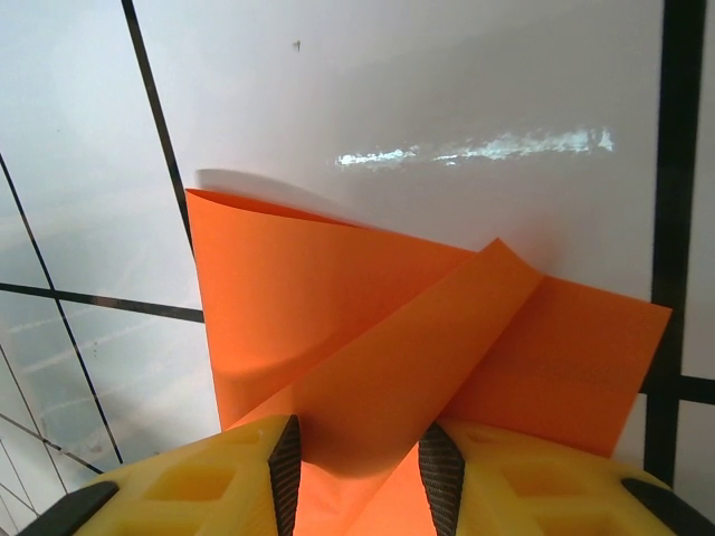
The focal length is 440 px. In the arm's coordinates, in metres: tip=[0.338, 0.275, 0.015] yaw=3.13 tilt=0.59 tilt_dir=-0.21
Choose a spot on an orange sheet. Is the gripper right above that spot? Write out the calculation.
Orange sheet: pixel (365, 332)
Where the gripper would land: (366, 435)
Offset right in the image ≈ -0.002 m
Offset up in the image ≈ 0.023 m
Image right, in the arm's axes = (cos(yaw), sin(yaw)) = (cos(3.13), sin(3.13)) = (-1.000, 0.012)
Image up, in the arm's axes = (-sin(yaw), cos(yaw)) = (-0.012, -1.000)
Move = offset right × image right + offset up × image up = -0.002 × (-1.000, 0.012) + 0.023 × (-0.012, -1.000) = (0.002, -0.023) m
Target = tip + move = (0.338, 0.275) + (0.002, -0.023) = (0.340, 0.252) m
Distance to move = √(0.002² + (-0.023)²) = 0.023 m
Lined up (within 0.02 m)? 0.023 ≥ 0.02, so no
